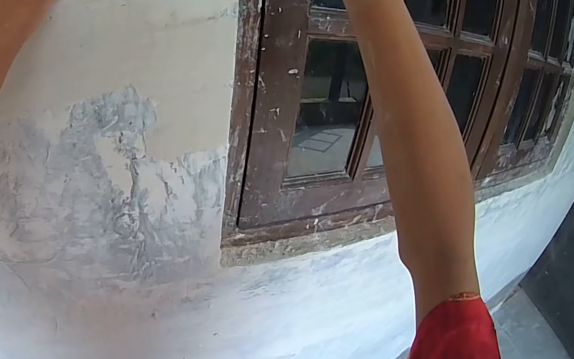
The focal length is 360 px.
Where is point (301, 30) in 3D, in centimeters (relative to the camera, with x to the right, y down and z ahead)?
(2.1, -15.4, 35.2)

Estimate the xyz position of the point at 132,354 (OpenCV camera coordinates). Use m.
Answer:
(-0.257, 0.331, 0.552)

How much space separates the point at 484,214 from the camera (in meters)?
0.77

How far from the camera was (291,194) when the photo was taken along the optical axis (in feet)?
1.59

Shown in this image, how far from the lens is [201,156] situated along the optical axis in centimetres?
35.2

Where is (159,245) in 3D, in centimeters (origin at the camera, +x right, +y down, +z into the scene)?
(-14.8, 8.1, 39.9)

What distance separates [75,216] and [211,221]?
15.6 cm

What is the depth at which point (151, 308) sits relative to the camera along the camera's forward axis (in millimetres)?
472

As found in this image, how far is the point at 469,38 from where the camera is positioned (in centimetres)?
47.6

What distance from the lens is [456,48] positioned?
1.546 feet

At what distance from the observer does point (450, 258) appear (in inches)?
8.87

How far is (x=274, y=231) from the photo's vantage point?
0.51 meters

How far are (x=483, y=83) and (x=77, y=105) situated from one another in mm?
633

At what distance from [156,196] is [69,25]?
0.648 ft

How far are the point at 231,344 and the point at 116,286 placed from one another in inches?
12.29

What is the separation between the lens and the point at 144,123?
304mm
